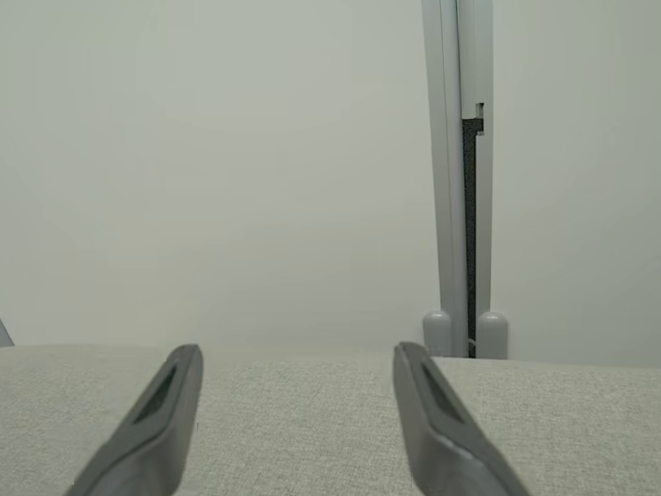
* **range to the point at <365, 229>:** 66.1 centimeters.
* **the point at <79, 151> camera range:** 75.6 centimeters.
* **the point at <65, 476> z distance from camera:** 25.6 centimeters.
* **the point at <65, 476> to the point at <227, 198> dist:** 49.7 centimeters.
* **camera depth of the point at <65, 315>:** 91.6 centimeters.
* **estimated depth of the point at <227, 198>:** 70.7 centimeters.
